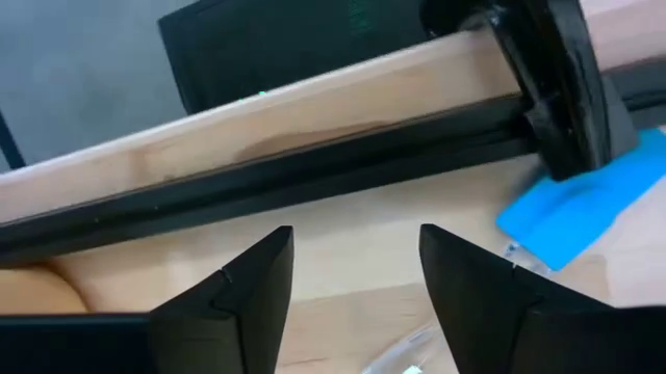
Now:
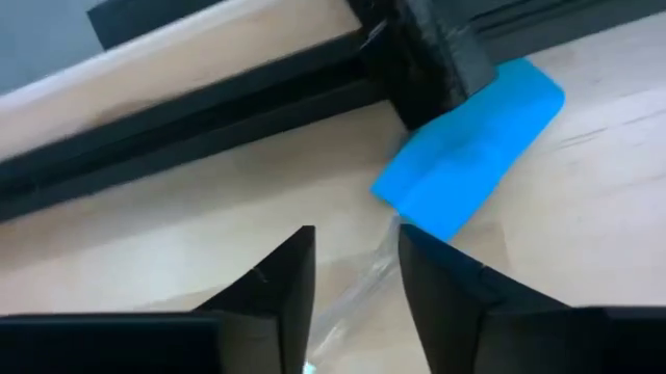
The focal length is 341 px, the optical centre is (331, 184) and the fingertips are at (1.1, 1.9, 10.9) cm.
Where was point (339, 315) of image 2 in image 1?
[437, 335]
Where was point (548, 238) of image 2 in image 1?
[653, 272]
